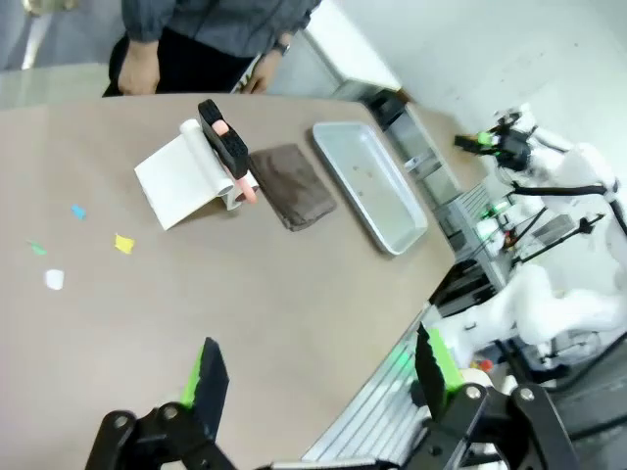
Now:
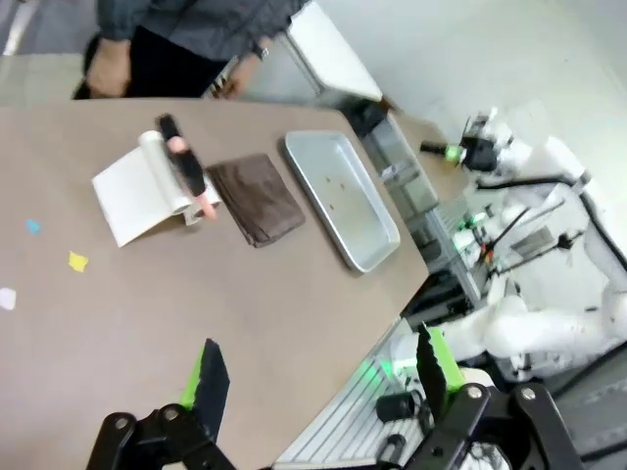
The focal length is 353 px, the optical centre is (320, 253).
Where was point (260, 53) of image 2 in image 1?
[282, 48]
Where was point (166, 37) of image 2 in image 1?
[191, 37]
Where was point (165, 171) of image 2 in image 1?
[207, 156]
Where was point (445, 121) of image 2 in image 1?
[462, 112]
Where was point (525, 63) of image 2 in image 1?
[538, 50]
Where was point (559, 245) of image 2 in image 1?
[580, 230]
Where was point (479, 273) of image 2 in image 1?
[503, 261]
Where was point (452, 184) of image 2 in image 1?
[473, 174]
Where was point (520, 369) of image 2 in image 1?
[547, 357]
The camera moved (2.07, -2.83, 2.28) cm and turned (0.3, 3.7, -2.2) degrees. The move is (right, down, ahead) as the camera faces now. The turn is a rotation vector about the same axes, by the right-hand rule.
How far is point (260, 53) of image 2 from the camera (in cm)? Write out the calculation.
Match in image 1: (282, 48)
Lens distortion: too large to triangulate
Estimated depth ≈ 82.2 cm
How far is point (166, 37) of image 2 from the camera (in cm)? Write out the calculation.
Match in image 1: (191, 37)
Lens distortion: too large to triangulate
Estimated depth ≈ 57.2 cm
